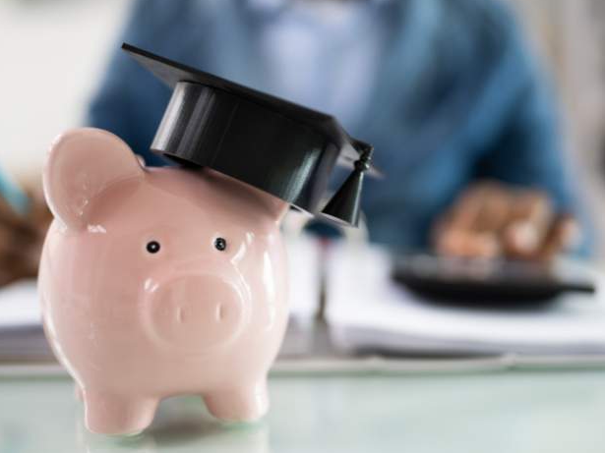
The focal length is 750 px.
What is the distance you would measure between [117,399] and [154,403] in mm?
18

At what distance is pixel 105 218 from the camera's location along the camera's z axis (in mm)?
339

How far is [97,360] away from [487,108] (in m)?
1.15

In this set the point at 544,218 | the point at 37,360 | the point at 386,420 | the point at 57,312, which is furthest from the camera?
the point at 544,218

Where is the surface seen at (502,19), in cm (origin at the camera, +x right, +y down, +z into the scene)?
(38, -40, 144)

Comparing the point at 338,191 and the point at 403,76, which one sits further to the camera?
the point at 403,76

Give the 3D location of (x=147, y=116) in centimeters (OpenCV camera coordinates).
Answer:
(-28, -20, 135)

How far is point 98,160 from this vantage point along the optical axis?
0.34m

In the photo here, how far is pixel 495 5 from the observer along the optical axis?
1.47m

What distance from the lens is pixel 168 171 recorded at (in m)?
0.36

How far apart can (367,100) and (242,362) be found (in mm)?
1090

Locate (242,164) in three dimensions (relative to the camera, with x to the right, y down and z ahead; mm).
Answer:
(-26, -27, 320)

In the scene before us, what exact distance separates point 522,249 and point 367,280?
223mm

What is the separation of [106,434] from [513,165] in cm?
118

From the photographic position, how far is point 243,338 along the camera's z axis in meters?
0.35

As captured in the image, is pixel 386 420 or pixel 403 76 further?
pixel 403 76

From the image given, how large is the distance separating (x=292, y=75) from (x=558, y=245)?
2.43 feet

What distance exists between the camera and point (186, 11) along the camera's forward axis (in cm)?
145

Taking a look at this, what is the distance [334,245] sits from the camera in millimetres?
1056

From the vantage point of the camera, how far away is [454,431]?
1.28ft

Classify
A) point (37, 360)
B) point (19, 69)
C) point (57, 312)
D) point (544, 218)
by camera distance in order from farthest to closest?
point (19, 69)
point (544, 218)
point (37, 360)
point (57, 312)

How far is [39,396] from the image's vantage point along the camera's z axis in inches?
17.5

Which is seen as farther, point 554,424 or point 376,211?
point 376,211
